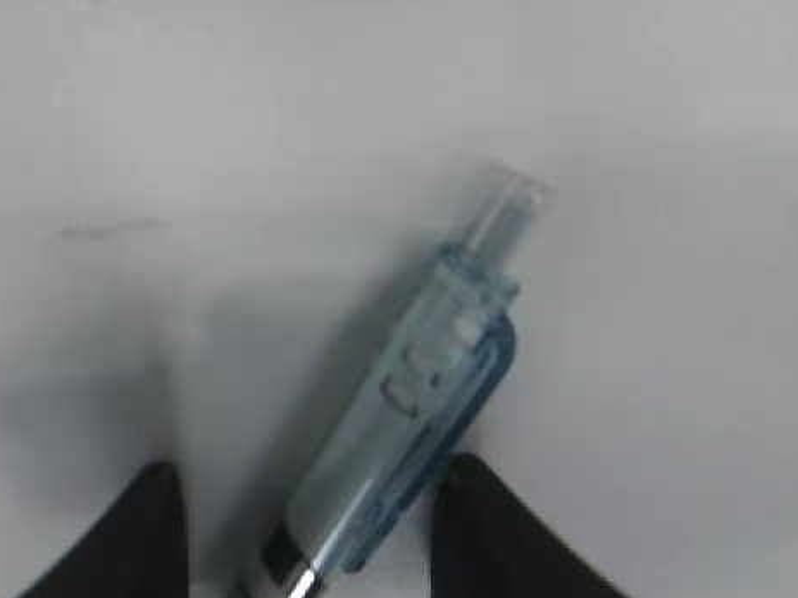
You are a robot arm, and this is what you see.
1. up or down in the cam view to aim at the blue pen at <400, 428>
Up, in the camera frame.
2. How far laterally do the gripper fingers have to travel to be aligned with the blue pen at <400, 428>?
12mm right.
